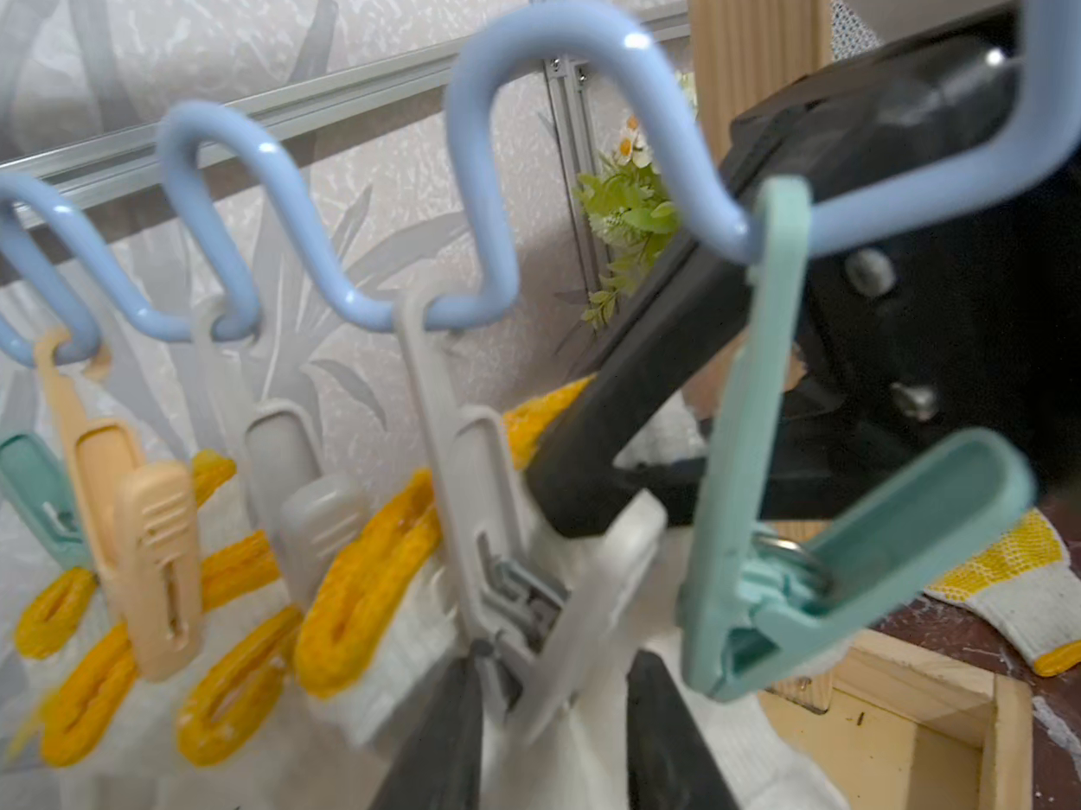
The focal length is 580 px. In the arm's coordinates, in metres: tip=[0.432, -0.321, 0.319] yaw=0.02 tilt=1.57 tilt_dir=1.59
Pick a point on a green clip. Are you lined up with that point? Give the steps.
Green clip: at (778, 624)
Spot straight below the gripper: (554, 682)
Error right in the picture ≈ 0.034 m
Error up in the picture ≈ -0.009 m, after correcting for the viewing angle (in raw pixels, the point is above the landing spot)
Picture right, in the arm's axes = (cos(yaw), sin(yaw)) = (cos(0.02), sin(0.02)) = (1.000, 0.020)
Picture up, in the arm's axes = (-sin(yaw), cos(yaw)) = (-0.020, 1.000)
Move = error right × picture right + error up × picture up = 0.034 × (1.000, 0.020) + (-0.009) × (-0.020, 1.000) = (0.034, -0.008) m
New position = tip + move = (0.432, -0.321) + (0.034, -0.008) = (0.466, -0.329) m
Distance to move = √(0.034² + (-0.008)²) = 0.035 m
Lined up (within 0.02 m)? 0.035 ≥ 0.02, so no
